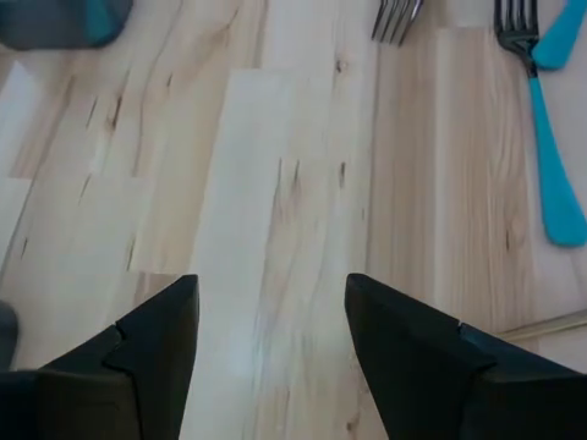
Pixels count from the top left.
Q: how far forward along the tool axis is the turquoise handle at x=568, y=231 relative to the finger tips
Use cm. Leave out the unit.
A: 8.0
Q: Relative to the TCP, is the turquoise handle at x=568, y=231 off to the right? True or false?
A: True.
